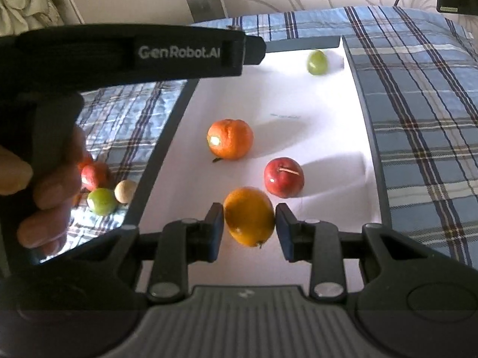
In reality, the red fruit at [283, 175] is 3 cm wide.
Depth-wise, of the red fruit at [283, 175] and the green fruit at [102, 201], the nearer is the red fruit.
In the real scene, the orange fruit at [248, 208] and the green fruit at [102, 201] are separated by 18 cm, point to point.
